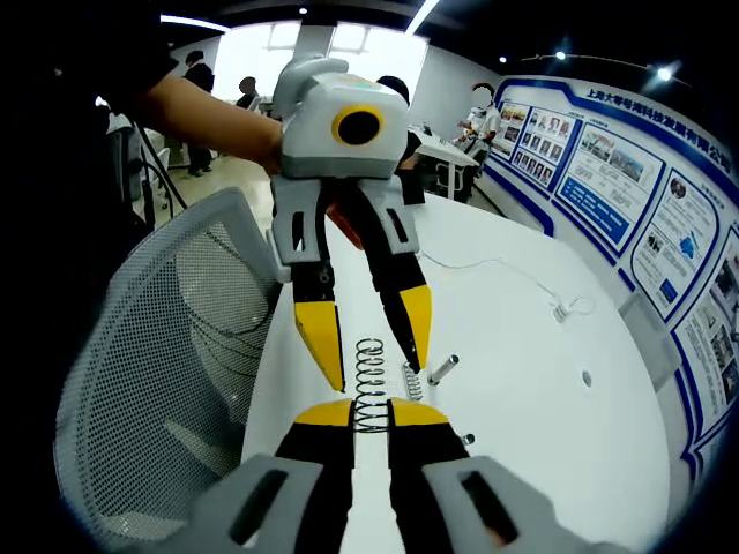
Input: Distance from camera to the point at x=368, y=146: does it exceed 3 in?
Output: Yes
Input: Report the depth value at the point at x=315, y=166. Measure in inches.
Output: 5.1 in
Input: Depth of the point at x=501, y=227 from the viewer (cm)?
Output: 75.8 cm
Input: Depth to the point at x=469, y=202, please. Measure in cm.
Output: 337.0 cm
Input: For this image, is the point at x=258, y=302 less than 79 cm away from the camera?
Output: Yes
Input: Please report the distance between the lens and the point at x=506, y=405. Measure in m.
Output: 0.277 m
